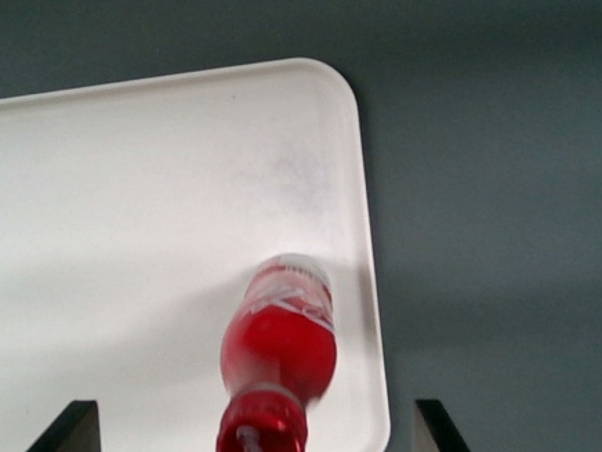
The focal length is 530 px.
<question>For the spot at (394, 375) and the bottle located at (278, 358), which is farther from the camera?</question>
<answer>The spot at (394, 375)</answer>
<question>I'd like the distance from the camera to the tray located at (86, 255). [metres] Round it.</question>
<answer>0.34 metres</answer>
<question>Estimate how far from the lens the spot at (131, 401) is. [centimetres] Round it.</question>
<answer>35 centimetres</answer>
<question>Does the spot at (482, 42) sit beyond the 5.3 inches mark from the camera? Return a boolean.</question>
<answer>True</answer>
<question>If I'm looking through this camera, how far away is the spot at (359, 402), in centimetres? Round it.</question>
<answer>35 centimetres</answer>
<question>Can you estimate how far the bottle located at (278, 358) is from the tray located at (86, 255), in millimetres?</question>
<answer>190 millimetres</answer>
